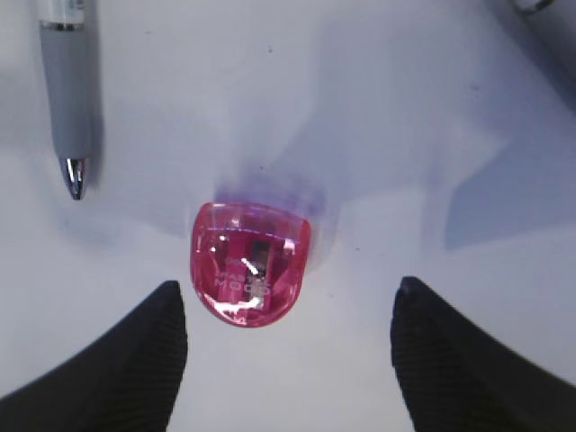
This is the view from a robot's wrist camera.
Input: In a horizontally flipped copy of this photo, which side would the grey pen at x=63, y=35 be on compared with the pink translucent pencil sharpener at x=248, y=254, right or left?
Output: right
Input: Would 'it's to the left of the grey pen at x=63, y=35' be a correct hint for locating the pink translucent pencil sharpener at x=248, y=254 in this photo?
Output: no
